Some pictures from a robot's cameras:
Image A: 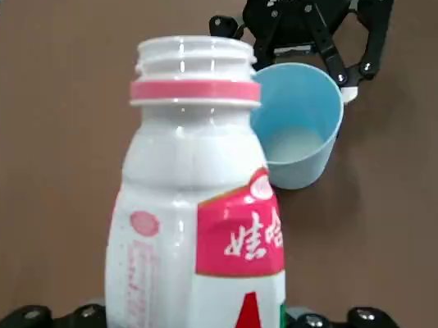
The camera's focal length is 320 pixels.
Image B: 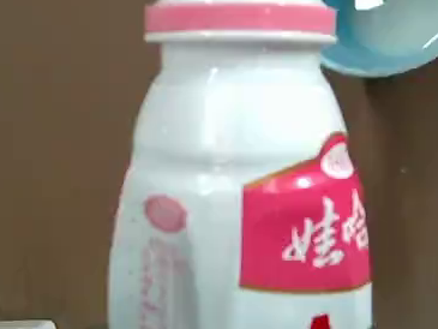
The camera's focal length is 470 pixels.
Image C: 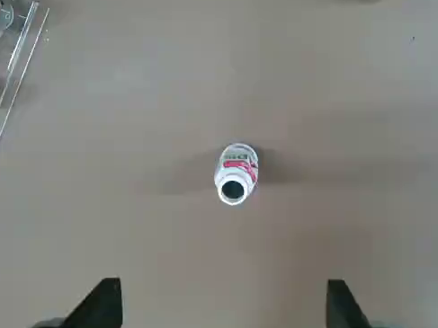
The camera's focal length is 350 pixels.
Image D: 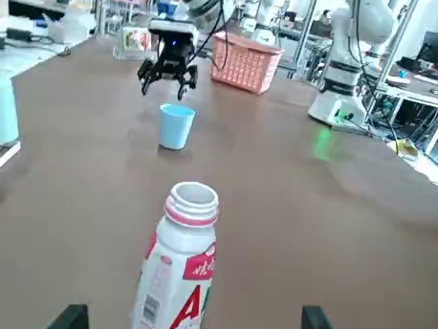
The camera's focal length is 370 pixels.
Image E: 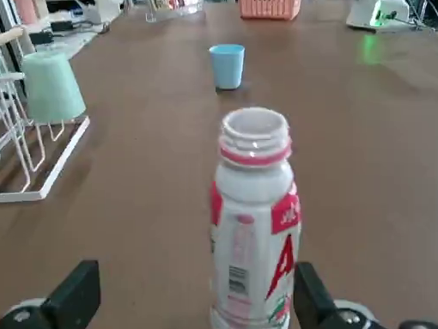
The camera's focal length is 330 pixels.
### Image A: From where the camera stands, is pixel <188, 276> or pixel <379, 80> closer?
Looks like pixel <188, 276>.

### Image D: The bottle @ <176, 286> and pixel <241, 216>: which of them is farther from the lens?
Pixel <241, 216> is the more distant one.

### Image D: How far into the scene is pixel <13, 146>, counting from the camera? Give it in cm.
Maybe 65.4 cm.

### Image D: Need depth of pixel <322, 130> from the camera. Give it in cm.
124.9 cm from the camera.

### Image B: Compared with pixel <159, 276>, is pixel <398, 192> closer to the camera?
No.

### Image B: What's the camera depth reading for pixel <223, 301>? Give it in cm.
I'd say 8.6 cm.

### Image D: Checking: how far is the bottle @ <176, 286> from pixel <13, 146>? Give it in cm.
51.3 cm

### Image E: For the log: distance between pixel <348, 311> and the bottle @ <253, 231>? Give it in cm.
That's roughly 9.2 cm.

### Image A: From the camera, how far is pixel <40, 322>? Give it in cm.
The camera is 9.8 cm from pixel <40, 322>.

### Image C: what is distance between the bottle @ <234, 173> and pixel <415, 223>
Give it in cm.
About 40.0 cm, straight-line.

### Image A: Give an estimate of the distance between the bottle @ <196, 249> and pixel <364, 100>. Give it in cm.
Somewhere around 26.0 cm.

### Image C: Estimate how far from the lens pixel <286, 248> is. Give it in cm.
65.7 cm, roughly.

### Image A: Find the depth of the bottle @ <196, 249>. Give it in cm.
About 8.3 cm.

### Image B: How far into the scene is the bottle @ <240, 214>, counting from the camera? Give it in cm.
The depth is 8.4 cm.

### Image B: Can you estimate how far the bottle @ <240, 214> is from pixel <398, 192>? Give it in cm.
About 16.5 cm, straight-line.

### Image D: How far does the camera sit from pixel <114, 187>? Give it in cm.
It's 63.2 cm away.

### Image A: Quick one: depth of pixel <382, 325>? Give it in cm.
Pixel <382, 325> sits about 9.8 cm away.

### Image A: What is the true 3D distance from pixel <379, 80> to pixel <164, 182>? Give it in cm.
Estimated: 27.4 cm.

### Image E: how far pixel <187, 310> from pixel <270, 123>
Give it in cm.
Just about 20.4 cm.

